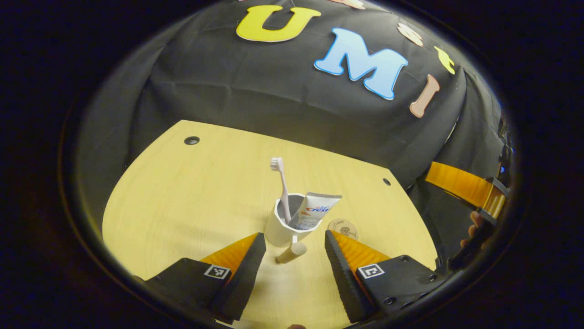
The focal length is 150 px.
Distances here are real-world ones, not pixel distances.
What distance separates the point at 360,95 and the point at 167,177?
0.80m

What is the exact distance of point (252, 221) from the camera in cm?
28.2

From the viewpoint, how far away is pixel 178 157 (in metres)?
0.35

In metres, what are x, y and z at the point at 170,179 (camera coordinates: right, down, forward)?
(-0.315, 0.037, 0.281)

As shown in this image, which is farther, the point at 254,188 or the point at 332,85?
the point at 332,85

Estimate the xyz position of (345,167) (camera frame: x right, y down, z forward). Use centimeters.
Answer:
(23.4, 0.3, 61.1)

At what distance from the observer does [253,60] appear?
16.68 inches

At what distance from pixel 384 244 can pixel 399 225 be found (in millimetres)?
156

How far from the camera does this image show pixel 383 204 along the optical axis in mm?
470

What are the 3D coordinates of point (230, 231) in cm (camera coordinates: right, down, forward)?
(-12.0, 14.4, 24.3)

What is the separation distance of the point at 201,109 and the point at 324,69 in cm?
59.6

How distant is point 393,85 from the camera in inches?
18.45

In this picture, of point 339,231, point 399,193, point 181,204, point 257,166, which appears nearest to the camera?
point 181,204

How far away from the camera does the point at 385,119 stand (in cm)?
59.6

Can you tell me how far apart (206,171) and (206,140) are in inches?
7.64

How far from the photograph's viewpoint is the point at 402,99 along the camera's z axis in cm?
50.2

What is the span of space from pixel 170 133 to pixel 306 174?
586 mm

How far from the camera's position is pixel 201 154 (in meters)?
0.41

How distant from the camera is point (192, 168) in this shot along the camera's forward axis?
34.2 centimetres

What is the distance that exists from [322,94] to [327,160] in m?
0.33

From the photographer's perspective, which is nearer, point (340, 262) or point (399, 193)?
point (340, 262)

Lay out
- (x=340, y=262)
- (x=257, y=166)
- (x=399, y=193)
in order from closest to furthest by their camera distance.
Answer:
(x=340, y=262) → (x=257, y=166) → (x=399, y=193)

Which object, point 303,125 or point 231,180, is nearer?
point 231,180
